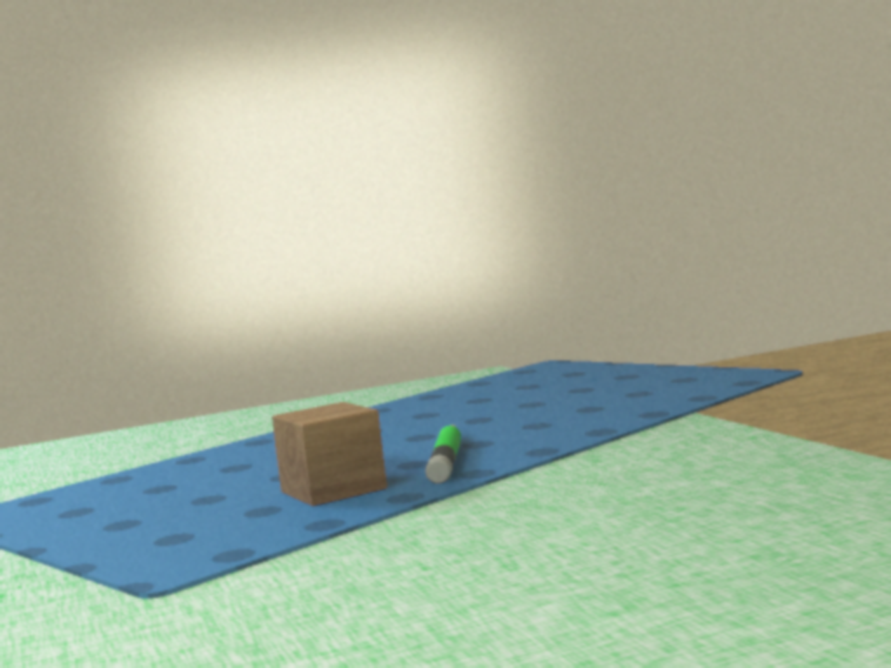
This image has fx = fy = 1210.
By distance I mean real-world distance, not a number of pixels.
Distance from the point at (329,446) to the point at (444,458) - 2.6 inches
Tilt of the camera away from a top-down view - 83°
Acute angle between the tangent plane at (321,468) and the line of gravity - 0°
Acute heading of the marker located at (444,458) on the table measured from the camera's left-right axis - 85°
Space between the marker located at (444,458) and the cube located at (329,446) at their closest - 0.9 inches
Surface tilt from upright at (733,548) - 90°
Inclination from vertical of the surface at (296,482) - 0°
